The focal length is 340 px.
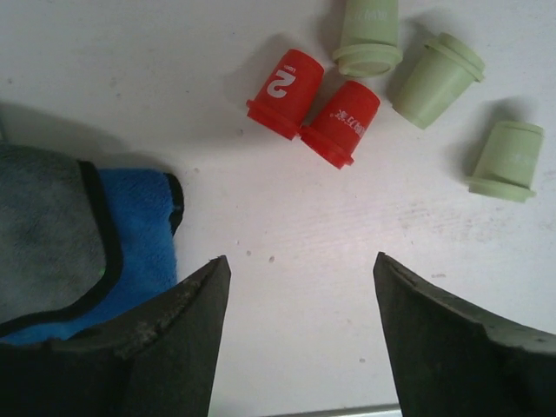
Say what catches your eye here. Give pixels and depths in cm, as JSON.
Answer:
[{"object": "blue cloth", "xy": [140, 226], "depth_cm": 21.1}, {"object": "loose coffee capsules", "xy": [343, 122], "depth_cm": 18.5}]

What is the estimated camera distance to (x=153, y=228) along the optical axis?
0.214 metres

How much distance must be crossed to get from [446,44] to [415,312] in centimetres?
14.2

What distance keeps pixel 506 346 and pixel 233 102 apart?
19.1cm

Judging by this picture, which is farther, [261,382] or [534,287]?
[261,382]

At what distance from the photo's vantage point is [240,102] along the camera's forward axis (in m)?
0.213

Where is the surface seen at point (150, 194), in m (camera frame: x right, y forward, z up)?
(-0.079, 0.210, 0.010)

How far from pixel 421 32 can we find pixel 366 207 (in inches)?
4.32

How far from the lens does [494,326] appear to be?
0.235ft

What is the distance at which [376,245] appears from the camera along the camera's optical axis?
0.789 feet

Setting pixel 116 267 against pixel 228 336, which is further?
pixel 228 336

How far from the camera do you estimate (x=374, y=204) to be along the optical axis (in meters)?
0.231

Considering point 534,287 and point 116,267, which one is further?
point 534,287

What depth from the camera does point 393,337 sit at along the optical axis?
11.6 cm

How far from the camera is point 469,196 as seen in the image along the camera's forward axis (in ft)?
0.740

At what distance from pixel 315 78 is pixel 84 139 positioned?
0.515 feet

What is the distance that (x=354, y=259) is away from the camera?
245mm

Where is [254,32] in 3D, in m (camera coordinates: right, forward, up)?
(-0.014, 0.199, 0.105)
